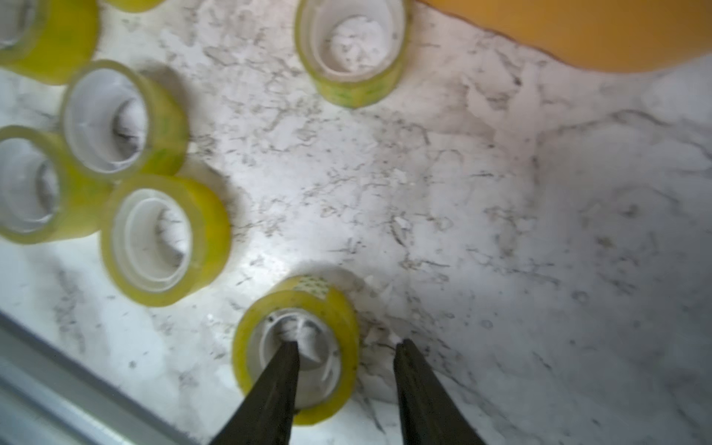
Prompt: Is the pointing axis of your fingers within 1.5 in of the tape roll seen at <305, 312>?
(A) Yes
(B) No
Response: A

